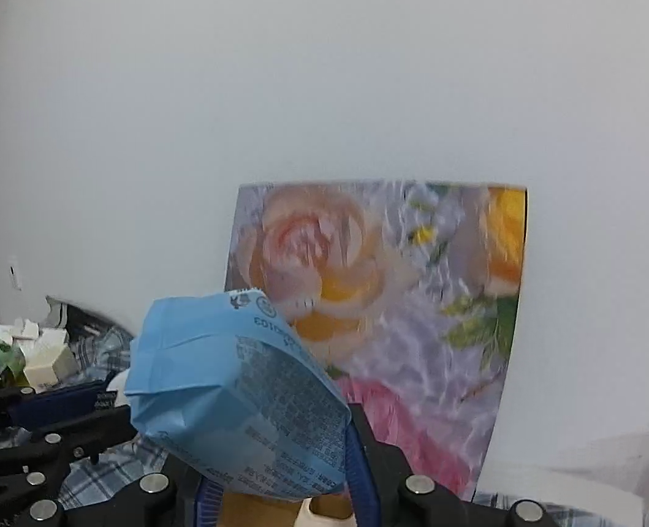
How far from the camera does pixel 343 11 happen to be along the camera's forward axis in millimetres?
356

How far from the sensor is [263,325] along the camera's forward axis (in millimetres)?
79

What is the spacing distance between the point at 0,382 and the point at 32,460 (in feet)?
0.25

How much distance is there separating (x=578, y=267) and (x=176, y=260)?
19.53 inches

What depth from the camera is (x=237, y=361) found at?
0.220 feet

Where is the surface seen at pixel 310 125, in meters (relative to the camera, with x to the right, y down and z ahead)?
(-0.012, -0.151, 0.395)

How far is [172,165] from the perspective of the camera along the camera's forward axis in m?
0.48

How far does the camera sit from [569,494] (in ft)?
0.94

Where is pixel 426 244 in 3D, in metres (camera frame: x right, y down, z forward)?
(0.086, -0.018, 0.313)

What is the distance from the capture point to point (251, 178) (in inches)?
17.07

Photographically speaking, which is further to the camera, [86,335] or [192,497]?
[86,335]

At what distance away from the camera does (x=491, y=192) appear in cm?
29.3

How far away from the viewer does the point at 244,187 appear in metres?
0.41

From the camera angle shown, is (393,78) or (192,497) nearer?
(192,497)

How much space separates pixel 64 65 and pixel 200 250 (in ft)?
1.83

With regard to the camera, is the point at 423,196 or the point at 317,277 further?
the point at 317,277

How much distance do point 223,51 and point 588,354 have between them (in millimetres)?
546

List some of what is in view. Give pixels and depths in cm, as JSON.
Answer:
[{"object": "blue soft pack", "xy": [240, 391], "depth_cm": 6.5}]
